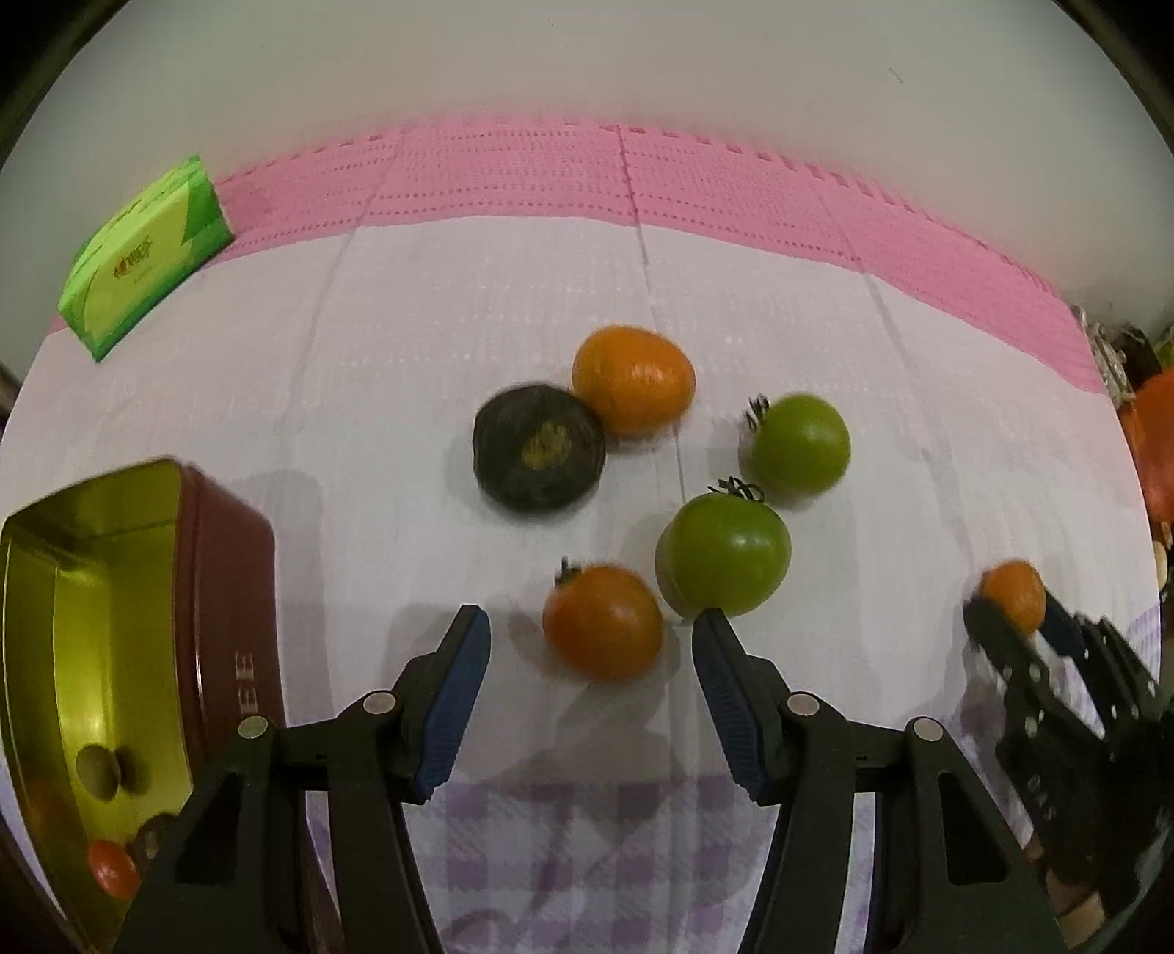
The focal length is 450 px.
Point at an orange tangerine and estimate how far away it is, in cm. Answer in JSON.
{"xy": [632, 380], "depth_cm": 13.1}
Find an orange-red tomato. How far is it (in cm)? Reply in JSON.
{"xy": [602, 621], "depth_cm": 10.6}
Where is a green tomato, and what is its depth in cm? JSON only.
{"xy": [723, 553], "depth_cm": 11.3}
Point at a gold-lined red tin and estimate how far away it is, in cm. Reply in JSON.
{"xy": [219, 587], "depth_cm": 9.4}
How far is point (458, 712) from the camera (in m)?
0.087
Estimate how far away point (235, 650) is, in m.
0.095
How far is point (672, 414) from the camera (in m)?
0.140
